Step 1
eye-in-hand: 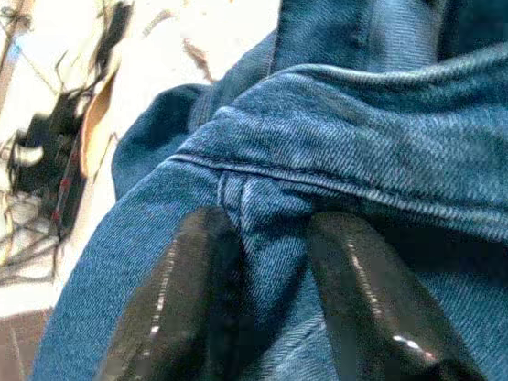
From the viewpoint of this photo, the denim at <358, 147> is 92 millimeters away.
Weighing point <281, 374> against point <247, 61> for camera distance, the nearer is point <281, 374>.
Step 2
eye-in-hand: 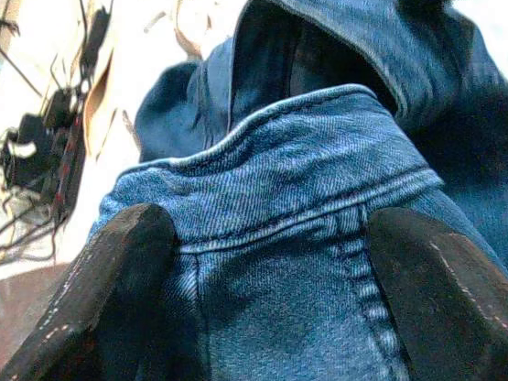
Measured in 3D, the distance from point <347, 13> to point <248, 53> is 55 millimeters.
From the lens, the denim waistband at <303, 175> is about 105 millimeters away.
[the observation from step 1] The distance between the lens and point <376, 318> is 62 millimeters.
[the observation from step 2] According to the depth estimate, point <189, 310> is 98 millimeters from the camera.
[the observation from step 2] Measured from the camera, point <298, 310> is 103 millimeters away.
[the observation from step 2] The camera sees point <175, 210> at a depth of 106 millimeters.
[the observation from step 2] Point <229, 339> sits 100 millimeters from the camera.
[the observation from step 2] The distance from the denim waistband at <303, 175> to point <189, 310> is 47 millimeters.
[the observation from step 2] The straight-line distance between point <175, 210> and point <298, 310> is 44 millimeters.
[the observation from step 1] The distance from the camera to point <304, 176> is 97 millimeters.
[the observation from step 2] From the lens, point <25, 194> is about 695 millimeters away.
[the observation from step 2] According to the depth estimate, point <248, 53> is 181 millimeters from the camera.
